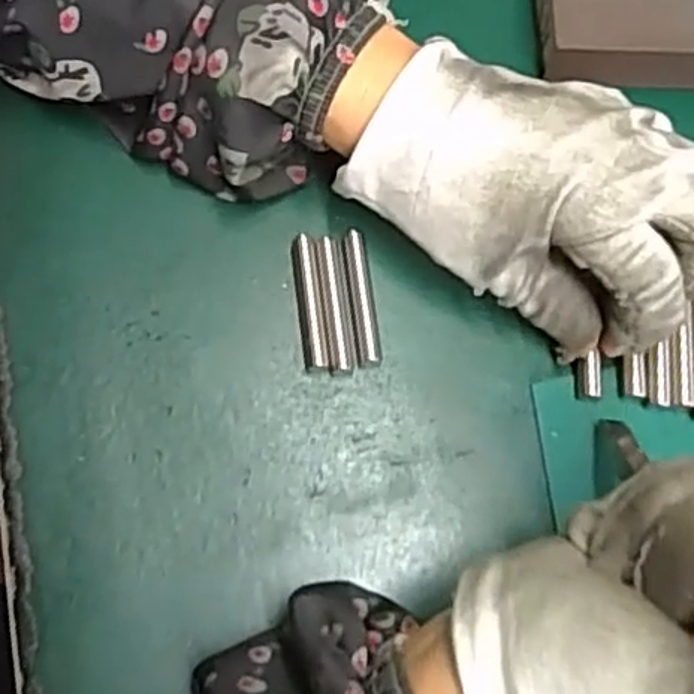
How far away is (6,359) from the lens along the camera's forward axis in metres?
0.288

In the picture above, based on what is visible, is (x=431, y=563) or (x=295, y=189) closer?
(x=431, y=563)

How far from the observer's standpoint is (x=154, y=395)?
290 millimetres

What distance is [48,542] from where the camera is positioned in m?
0.273

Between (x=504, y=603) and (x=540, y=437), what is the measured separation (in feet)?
0.323

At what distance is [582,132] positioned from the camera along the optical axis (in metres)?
0.262

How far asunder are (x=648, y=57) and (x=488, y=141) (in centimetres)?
9.9

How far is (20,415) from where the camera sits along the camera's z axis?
28.3 centimetres

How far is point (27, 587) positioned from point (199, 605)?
5.3 centimetres

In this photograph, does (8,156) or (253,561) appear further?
(8,156)

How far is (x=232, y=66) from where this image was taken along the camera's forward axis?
0.868 ft

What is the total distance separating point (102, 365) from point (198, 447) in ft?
0.140

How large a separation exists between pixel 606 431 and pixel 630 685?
0.133 m

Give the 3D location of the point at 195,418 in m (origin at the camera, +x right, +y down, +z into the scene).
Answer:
(-0.050, 0.023, 0.289)

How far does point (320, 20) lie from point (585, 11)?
0.112 m

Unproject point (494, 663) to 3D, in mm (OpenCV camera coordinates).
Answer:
(32, 68, 195)

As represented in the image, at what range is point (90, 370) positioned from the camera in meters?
0.290

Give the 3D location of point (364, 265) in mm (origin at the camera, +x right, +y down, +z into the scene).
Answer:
(6, -29, 306)

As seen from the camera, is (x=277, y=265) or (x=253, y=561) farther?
(x=277, y=265)

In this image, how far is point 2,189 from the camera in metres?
0.304

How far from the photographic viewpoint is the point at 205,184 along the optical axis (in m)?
0.307
